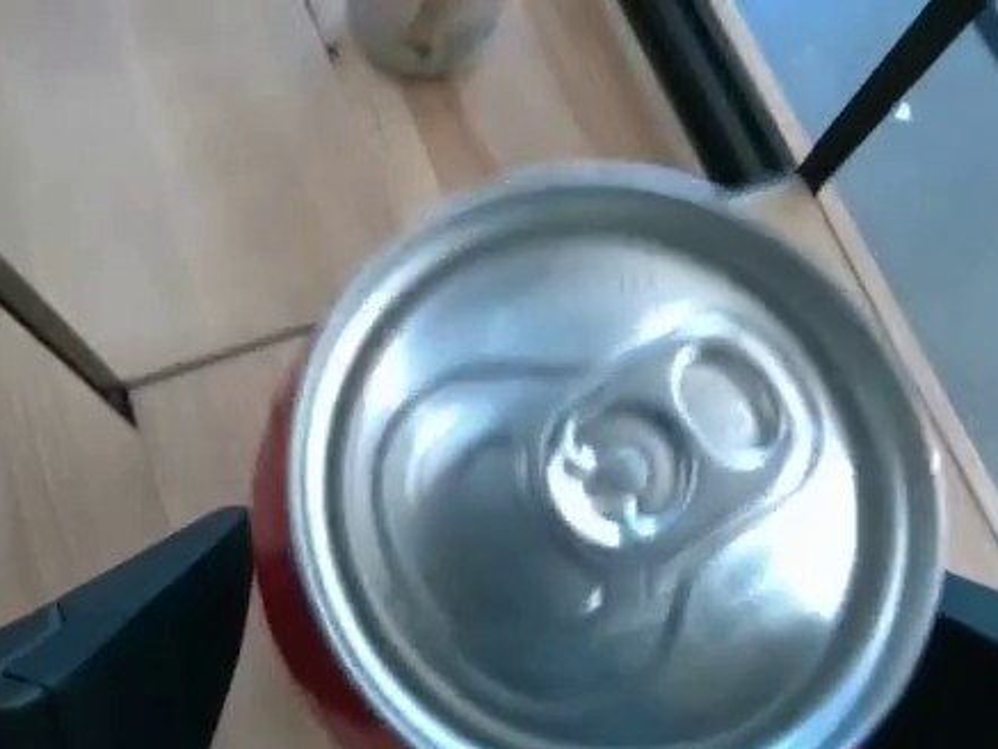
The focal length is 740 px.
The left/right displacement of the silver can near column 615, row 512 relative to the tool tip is 0.2 in right.
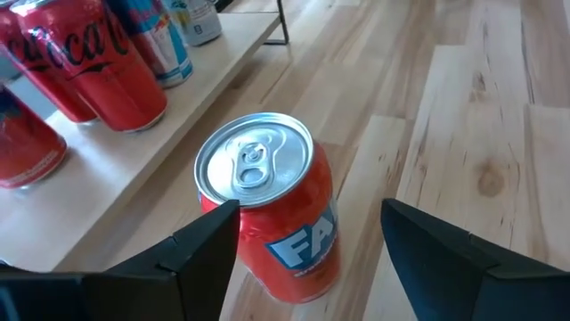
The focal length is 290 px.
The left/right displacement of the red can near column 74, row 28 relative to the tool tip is 6.6 in left.
